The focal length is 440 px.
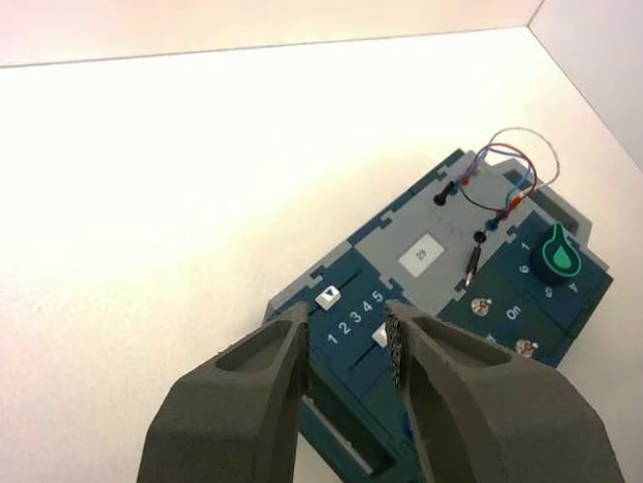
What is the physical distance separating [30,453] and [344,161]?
0.459 m

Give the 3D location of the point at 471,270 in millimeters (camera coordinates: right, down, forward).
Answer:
(148, 28, 429)

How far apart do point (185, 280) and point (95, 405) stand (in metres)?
0.143

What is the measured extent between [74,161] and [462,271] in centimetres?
45.3

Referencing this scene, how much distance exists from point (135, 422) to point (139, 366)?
50mm

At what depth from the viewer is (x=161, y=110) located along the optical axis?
56.8 centimetres

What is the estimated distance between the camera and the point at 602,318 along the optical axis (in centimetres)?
54.9

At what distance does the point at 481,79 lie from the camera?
73.8 centimetres

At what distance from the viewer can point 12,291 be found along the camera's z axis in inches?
16.68

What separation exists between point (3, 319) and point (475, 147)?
0.626 m

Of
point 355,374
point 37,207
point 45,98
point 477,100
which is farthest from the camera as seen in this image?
point 477,100

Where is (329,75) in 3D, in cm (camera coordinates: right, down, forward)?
(1.2, -25.4, 66.7)

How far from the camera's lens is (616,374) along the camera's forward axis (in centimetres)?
51.4

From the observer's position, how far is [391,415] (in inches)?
13.88

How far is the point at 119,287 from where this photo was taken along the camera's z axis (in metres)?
0.447

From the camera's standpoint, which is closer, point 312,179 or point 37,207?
point 37,207

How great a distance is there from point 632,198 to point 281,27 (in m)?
0.598

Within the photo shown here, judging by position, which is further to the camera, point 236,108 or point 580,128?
point 580,128

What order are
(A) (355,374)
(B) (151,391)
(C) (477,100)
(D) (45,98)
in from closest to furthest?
(A) (355,374) < (B) (151,391) < (D) (45,98) < (C) (477,100)

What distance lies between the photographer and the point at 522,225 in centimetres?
47.7

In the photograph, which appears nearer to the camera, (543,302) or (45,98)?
(543,302)

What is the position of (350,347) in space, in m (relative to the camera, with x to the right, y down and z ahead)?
(0.025, 0.091, 0.373)

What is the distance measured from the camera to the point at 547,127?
0.711 m
